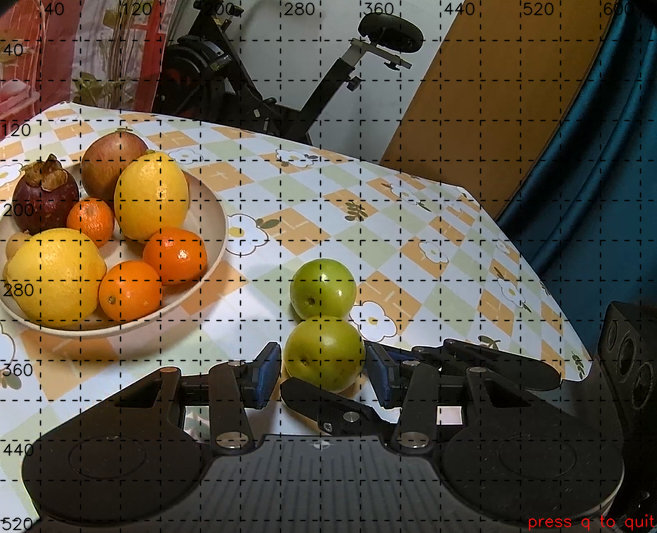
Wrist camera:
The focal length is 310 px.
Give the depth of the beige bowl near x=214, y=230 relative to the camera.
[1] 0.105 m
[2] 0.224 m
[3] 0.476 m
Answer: [2]
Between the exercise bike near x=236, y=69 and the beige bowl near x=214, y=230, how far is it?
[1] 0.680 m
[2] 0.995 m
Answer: [2]
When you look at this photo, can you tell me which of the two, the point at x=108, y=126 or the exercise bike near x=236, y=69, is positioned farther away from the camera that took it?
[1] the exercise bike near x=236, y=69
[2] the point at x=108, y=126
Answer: [1]
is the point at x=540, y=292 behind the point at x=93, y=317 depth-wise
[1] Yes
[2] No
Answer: [1]
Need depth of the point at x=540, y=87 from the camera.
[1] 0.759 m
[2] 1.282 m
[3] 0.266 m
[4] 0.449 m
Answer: [4]
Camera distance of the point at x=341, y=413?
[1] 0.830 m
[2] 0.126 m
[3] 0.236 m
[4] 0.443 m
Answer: [2]
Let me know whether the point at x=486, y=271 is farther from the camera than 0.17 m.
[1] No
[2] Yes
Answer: [2]
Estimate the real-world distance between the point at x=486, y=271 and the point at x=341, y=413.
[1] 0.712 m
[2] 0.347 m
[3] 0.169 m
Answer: [2]
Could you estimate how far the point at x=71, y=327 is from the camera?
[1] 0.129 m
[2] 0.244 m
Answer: [1]
